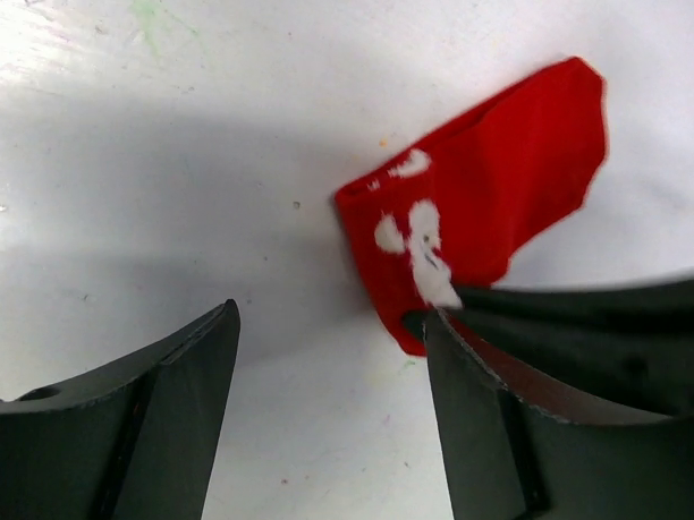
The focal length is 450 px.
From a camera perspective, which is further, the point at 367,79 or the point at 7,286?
the point at 367,79

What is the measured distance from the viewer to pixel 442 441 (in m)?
0.125

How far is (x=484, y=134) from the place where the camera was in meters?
0.190

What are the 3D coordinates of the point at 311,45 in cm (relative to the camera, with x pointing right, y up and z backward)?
(-1.2, 7.3, -15.2)

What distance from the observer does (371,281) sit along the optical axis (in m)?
0.176

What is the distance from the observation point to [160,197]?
0.141m

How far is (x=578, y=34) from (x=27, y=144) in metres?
0.236

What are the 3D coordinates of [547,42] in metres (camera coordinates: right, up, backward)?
(0.094, 0.102, -0.207)

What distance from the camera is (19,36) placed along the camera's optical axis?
11.4 cm

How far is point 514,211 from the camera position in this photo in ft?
0.695

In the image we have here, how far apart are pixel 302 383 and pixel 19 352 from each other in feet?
0.332

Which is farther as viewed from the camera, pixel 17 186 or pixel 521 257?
pixel 521 257

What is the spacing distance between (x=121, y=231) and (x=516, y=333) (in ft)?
0.439

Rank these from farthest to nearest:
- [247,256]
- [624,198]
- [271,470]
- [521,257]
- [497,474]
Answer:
1. [624,198]
2. [521,257]
3. [271,470]
4. [247,256]
5. [497,474]

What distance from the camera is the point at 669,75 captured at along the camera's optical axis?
26.4 cm

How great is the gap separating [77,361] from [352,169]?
116 millimetres

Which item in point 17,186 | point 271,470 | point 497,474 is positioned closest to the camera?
point 497,474

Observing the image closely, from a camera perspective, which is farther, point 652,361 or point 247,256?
point 247,256

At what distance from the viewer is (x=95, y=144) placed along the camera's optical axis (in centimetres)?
12.9

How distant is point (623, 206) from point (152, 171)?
0.904ft

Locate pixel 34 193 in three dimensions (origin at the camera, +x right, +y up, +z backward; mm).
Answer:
(-88, 19, -124)

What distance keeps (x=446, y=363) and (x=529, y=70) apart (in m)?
0.156

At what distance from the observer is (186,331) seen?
11.5cm
